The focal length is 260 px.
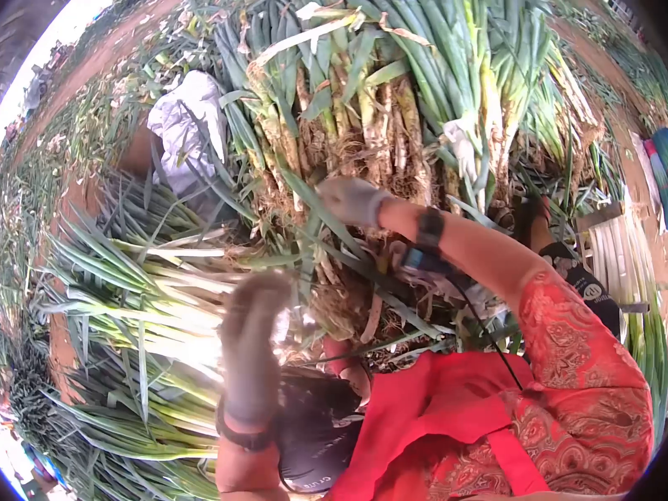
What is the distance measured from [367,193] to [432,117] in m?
0.236

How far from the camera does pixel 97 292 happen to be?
0.517 m

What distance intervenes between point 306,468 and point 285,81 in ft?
2.612

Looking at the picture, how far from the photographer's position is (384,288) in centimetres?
62.6

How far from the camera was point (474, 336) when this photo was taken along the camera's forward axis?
0.596 metres

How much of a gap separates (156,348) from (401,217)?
0.725 meters

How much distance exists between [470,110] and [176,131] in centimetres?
102.4

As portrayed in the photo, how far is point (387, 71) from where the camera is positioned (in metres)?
0.433

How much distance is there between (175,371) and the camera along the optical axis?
1.943 feet

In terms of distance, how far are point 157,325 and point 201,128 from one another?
716 millimetres

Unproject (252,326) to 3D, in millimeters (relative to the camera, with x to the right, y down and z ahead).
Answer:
(-75, 70, 222)

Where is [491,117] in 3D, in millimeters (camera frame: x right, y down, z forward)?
(376, -310, 461)

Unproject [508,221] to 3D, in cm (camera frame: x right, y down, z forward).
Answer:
(50.9, -8.1, 61.8)

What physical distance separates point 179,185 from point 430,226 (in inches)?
33.98

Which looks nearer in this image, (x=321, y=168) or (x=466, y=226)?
(x=466, y=226)

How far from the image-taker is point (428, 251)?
1.130 ft

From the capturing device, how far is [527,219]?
632mm

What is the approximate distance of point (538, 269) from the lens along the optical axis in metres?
0.251

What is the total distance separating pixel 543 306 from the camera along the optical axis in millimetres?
203
